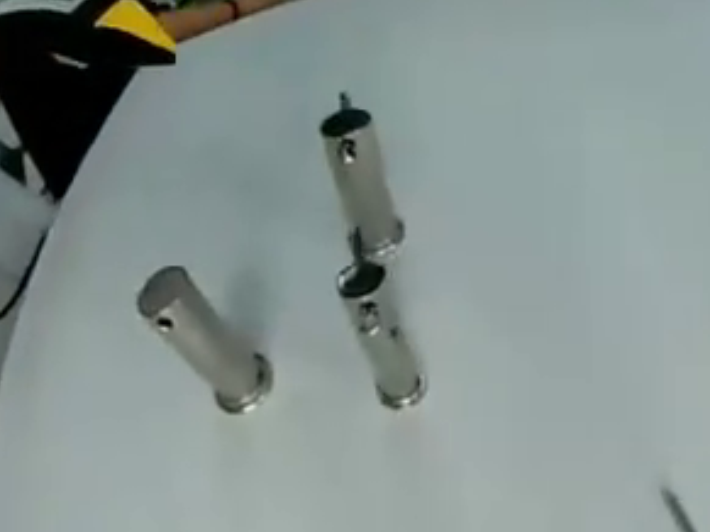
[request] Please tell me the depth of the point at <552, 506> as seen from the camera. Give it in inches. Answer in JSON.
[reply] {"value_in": 5.4}
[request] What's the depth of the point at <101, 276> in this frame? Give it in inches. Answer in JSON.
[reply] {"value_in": 11.1}
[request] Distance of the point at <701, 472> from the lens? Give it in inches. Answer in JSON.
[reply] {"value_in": 5.1}
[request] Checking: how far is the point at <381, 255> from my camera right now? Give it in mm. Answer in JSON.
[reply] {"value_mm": 226}
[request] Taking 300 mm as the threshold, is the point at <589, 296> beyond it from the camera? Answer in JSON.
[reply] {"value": false}
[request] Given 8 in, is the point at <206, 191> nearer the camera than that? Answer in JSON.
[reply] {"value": false}
